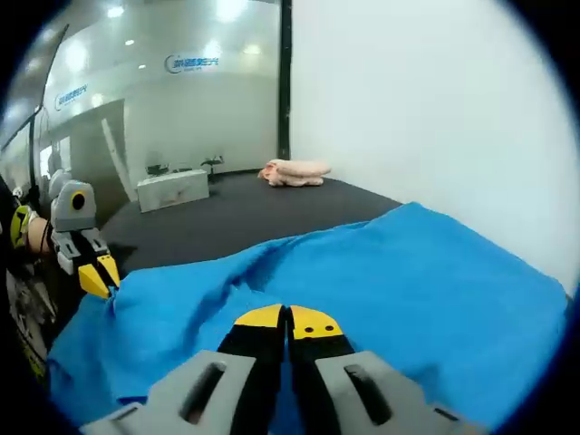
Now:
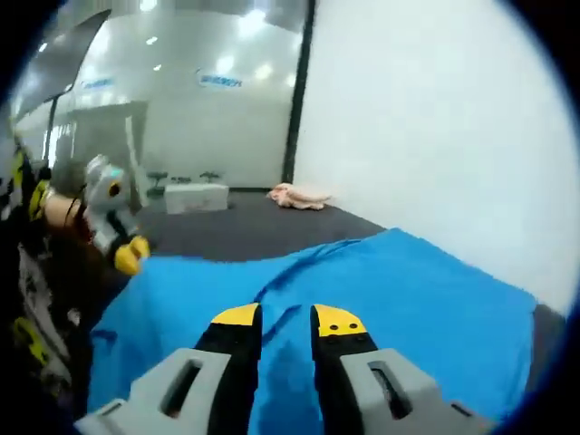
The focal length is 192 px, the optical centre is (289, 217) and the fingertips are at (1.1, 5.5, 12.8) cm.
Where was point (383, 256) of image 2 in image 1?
[388, 239]
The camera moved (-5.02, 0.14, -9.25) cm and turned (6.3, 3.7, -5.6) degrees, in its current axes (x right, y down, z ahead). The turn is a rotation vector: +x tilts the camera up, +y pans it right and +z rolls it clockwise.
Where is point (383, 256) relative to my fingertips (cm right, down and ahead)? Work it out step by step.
Same point in image 1: (388, 239)
Lens distortion: too large to triangulate
Depth by eye ≈ 33.1 cm
Right of the camera ≈ 18.2 cm
Down from the camera ≈ 7.6 cm
Offset = (right, down, depth) - fingertips = (18.2, 7.6, 33.1) - (1.1, 5.5, 12.8) = (17.1, 2.1, 20.3) cm
Would closing now pinch that exact spot? no
